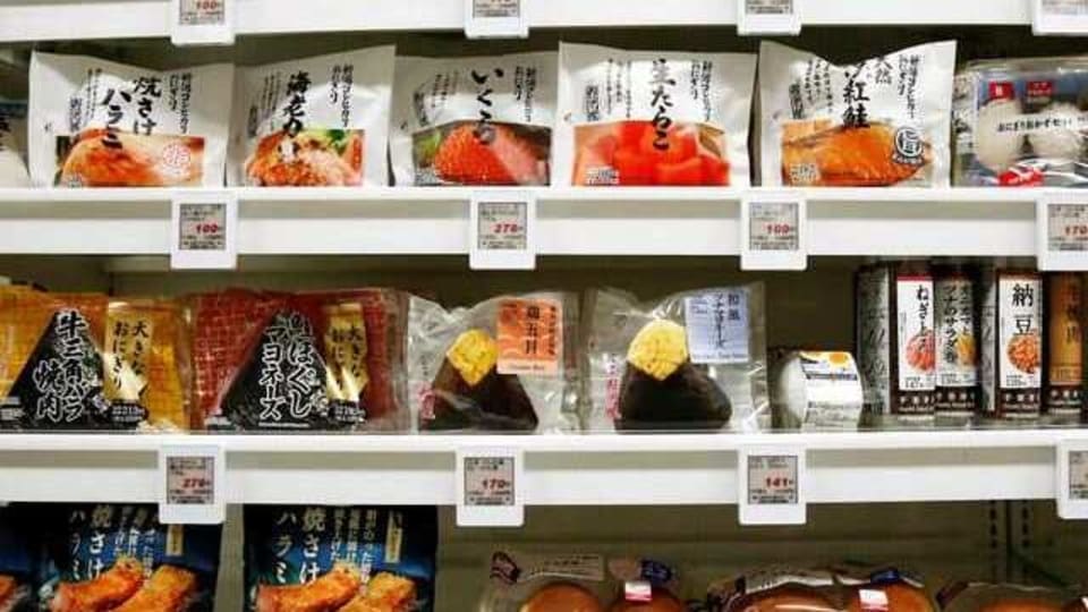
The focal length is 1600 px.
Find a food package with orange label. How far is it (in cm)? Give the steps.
Location: (127, 124)
Edges: (27, 119), (227, 128)
Size in pixels = √((227 - 27)² + (128 - 119)²) = 200 px
Real size ≈ 14.1 cm
Distance = focal length · real size / size in pixels = 1600 · 14.1 / 200 = 112.8 cm
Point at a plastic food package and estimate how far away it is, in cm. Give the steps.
Location: (300, 359)
Edges: (196, 357), (402, 362)
Size in pixels = √((402 - 196)² + (362 - 357)²) = 206 px
Real size ≈ 14.4 cm
Distance = focal length · real size / size in pixels = 1600 · 14.4 / 206 = 111.8 cm
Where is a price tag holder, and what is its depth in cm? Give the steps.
Location: (490, 487)
Edges: (487, 448), (492, 526)
Size in pixels = √((492 - 487)² + (526 - 448)²) = 78 px
Real size ≈ 5.1 cm
Distance = focal length · real size / size in pixels = 1600 · 5.1 / 78 = 104.6 cm
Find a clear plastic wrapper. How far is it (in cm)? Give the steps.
Location: (678, 360)
Edges: (587, 363), (766, 358)
Size in pixels = √((766 - 587)² + (363 - 358)²) = 179 px
Real size ≈ 12.4 cm
Distance = focal length · real size / size in pixels = 1600 · 12.4 / 179 = 110.8 cm
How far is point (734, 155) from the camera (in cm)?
112.1
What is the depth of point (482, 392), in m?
1.094
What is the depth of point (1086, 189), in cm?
106.6
